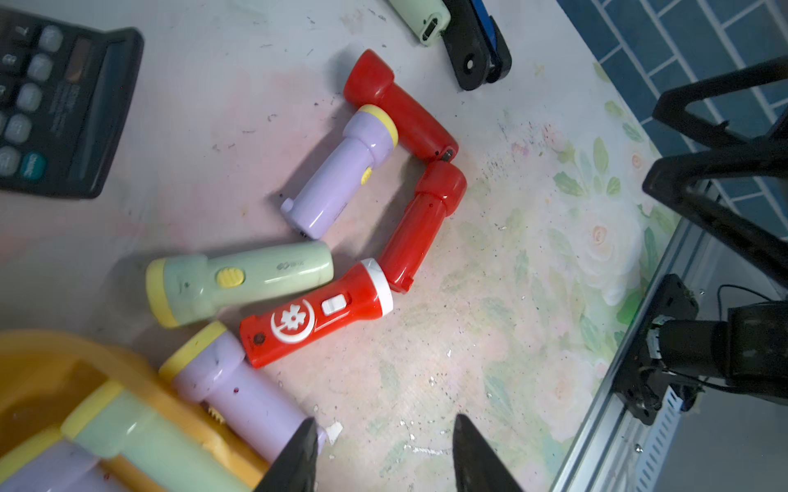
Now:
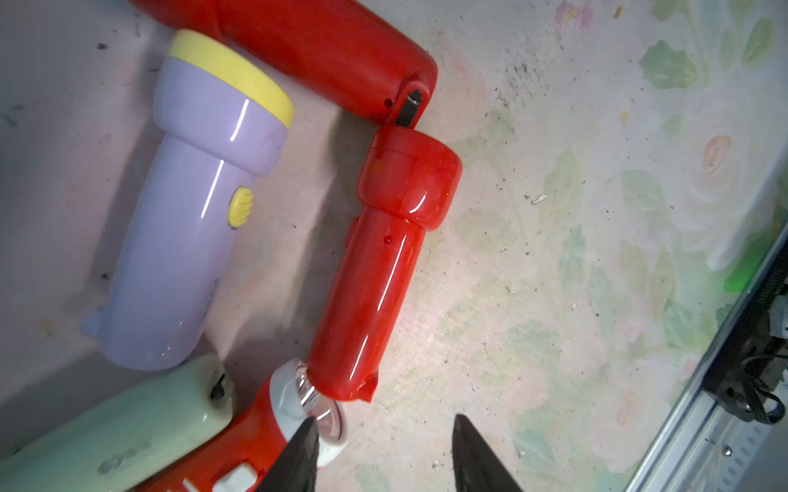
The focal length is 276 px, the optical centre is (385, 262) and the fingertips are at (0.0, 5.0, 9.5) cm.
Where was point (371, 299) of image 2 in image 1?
[417, 234]
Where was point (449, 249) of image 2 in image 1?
[453, 239]
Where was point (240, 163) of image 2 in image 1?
[374, 156]
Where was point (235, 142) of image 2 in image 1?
[377, 146]
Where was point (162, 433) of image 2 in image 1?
[309, 260]
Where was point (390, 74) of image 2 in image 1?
[438, 143]
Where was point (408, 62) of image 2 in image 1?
[446, 140]
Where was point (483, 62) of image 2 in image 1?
[476, 156]
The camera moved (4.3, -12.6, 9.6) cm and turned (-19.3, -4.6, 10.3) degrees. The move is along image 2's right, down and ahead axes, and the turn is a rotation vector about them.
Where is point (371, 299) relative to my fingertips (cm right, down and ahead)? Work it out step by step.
In image 1: (417, 234)
Lens distortion: small
Without the rotation = (417, 234) rotated by (19.3, 4.6, -10.3) degrees = (429, 124)
Disparity in y = 124 − 299 = -175 px
Pixels from centre = 124 − 262 = -138 px
Depth = (focal length × move down − pixels from centre × move ahead) / disparity = (276 × (-12.6) − (-138) × 9.6) / (-175) = (-3477.6 − (-1324.8)) / (-175) = -2152.8 / (-175) = 12.3 cm
Right of the camera ≈ -0.6 cm
Down from the camera ≈ 1.5 cm
From the fingertips = (right, down, depth) − fingertips = (-0.6, 1.5, 12.3) − (0.0, 5.0, 9.5) = (-0.6, -3.5, 2.8) cm
Would the fingertips close on that exact spot? no
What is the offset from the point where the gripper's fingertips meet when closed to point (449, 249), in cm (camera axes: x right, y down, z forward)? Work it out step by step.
In image 1: (453, 239)
Lens distortion: small
Without the rotation = (453, 239) rotated by (19.3, 4.6, -10.3) degrees = (470, 121)
Disparity in y = 121 − 249 = -128 px
Pixels from centre = 121 − 262 = -141 px
Depth = (focal length × move down − pixels from centre × move ahead) / disparity = (276 × (-12.6) − (-141) × 9.6) / (-128) = (-3477.6 − (-1353.6)) / (-128) = -2124 / (-128) = 16.6 cm
Right of the camera = (x − centre x) × depth / focal length = (449 − 385) × 16.6 / 276 = 3.8 cm
Down from the camera = (y − centre y) × depth / focal length = (249 − 262) × 16.6 / 276 = -0.8 cm
From the fingertips = (right, down, depth) − fingertips = (3.8, -0.8, 16.6) − (0.0, 5.0, 9.5) = (3.8, -5.8, 7.1) cm
Would the fingertips close on that exact spot? no
